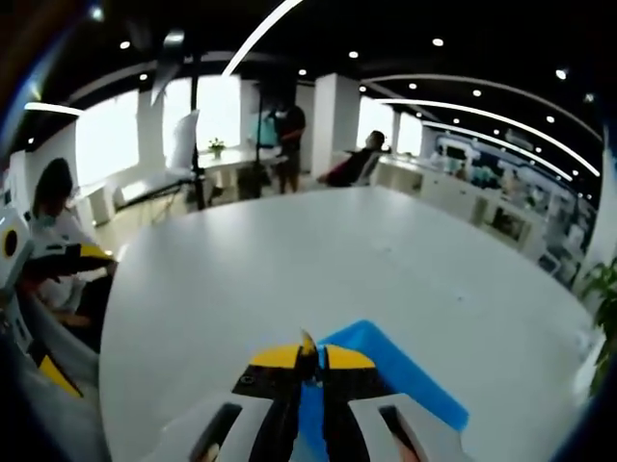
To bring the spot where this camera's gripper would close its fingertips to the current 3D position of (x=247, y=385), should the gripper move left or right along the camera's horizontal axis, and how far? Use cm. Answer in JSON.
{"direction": "left", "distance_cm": 2.9}

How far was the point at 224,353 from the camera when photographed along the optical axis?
0.687ft

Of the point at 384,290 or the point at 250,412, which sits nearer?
the point at 250,412

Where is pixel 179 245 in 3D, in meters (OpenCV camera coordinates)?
(-0.310, 0.000, 0.412)

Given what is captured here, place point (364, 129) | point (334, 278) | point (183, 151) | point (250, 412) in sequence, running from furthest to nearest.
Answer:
point (364, 129) > point (183, 151) > point (334, 278) > point (250, 412)

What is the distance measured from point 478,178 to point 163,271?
14.678ft

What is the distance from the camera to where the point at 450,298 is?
305 mm

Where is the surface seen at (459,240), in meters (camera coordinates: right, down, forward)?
(0.472, -0.018, 0.525)

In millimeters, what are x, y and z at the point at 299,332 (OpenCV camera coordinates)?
(-15, 114, 251)

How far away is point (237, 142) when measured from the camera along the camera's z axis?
2995 millimetres

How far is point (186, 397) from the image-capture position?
147 millimetres

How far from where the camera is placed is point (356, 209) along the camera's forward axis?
0.67 metres

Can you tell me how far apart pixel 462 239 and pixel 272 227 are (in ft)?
1.94

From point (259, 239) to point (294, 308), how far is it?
221 millimetres

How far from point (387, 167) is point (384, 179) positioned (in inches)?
7.34

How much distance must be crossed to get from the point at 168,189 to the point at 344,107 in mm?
3429

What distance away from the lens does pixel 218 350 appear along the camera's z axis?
0.21 m

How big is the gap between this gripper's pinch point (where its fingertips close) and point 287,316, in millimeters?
158

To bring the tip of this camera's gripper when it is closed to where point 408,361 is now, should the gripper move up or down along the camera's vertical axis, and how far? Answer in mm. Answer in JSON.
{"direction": "down", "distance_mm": 50}

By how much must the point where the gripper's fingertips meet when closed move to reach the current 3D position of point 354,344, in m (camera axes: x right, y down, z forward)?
(0.045, 0.050, 0.083)

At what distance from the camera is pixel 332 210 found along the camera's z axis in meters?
0.65

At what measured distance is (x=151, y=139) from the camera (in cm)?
225.3

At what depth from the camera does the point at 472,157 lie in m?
3.18

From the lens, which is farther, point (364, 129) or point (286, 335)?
point (364, 129)

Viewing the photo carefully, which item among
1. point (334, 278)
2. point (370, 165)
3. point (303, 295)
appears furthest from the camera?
point (370, 165)

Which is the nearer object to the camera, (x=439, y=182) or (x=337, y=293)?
(x=337, y=293)

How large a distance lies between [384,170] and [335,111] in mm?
1322
